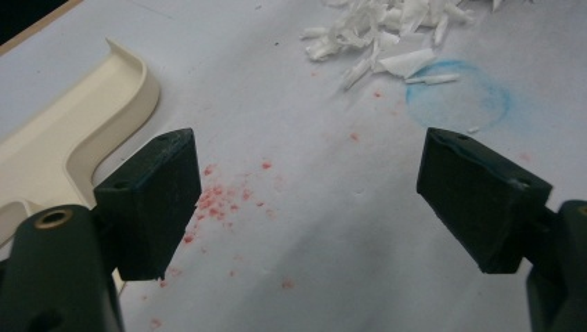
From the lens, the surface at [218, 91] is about 19.0 cm away.
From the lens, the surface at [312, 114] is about 16.1 cm away.
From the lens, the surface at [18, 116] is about 23.3 cm away.
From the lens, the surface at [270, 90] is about 17.9 cm away.
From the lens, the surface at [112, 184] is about 6.8 cm away.
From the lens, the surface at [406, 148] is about 13.6 cm away.
